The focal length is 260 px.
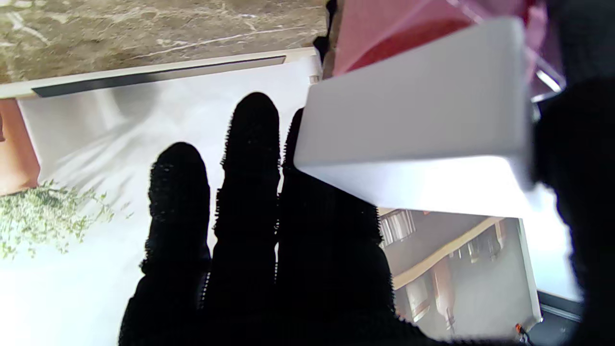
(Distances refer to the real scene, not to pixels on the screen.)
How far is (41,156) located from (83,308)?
0.946 feet

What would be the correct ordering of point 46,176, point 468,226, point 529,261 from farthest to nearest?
point 529,261 → point 468,226 → point 46,176

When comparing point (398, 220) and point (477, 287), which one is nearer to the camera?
point (398, 220)

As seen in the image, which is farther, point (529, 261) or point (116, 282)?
point (529, 261)

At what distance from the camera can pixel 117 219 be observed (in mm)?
511

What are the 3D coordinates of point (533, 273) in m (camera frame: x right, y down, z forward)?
(0.953, 0.414, 1.051)

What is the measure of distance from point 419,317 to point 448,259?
8.10 inches

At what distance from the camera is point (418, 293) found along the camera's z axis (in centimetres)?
78.5

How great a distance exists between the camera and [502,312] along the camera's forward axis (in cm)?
96.5

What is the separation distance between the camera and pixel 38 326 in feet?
1.489

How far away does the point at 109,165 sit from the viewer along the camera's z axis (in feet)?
1.664

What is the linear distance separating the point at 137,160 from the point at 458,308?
1030mm

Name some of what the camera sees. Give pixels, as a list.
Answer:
- pink bottle (385, 43)
- white cap (413, 120)

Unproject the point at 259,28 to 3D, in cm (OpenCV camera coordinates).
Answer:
(-6.3, -23.1, 42.2)

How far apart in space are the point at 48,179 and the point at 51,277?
177 millimetres

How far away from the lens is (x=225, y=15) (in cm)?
36.0

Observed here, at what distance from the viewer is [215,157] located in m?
0.588

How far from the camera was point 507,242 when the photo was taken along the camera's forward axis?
984 mm
